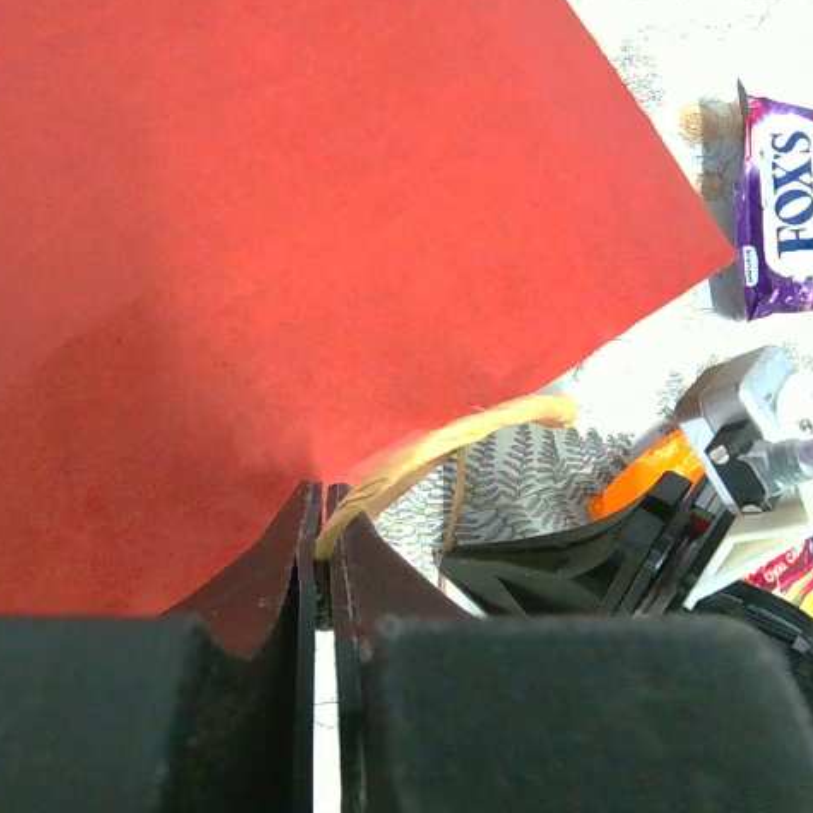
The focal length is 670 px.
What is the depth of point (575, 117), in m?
0.20
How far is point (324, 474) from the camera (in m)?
0.16
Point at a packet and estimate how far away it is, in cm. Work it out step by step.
Pixel: (810, 178)
Endpoints: (808, 110), (808, 308)
Size in pixels = 308 - 110 = 198 px
True size ≈ 11.6 cm
Distance from the camera = focal length · true size / size in pixels = 670 · 11.6 / 198 = 39.3 cm
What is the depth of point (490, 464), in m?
0.35
